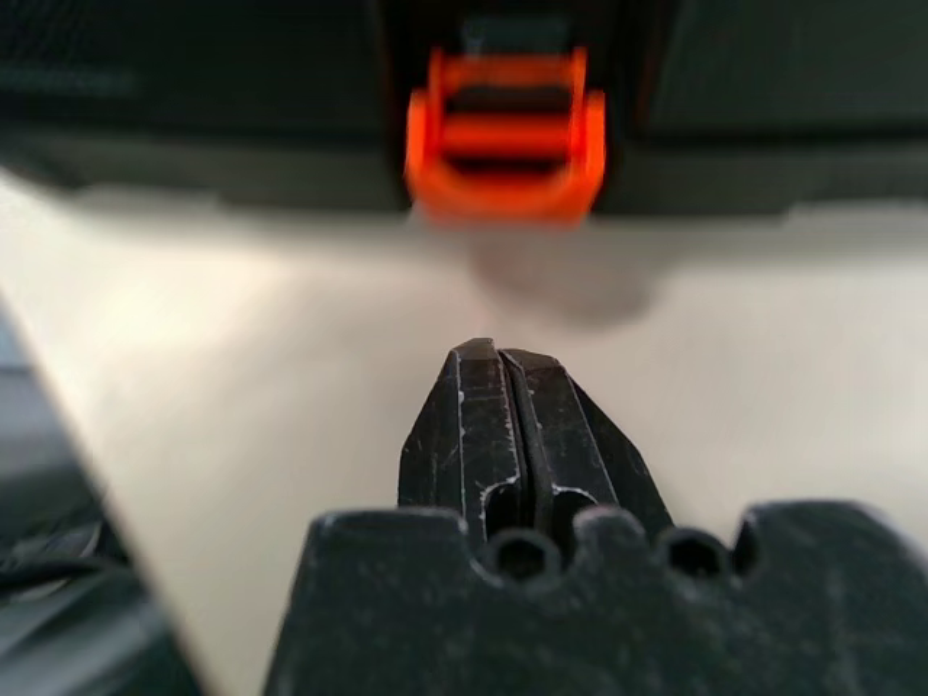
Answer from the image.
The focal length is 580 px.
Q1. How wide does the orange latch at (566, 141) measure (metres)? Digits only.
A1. 0.027

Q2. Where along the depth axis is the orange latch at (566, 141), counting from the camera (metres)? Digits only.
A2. 0.081

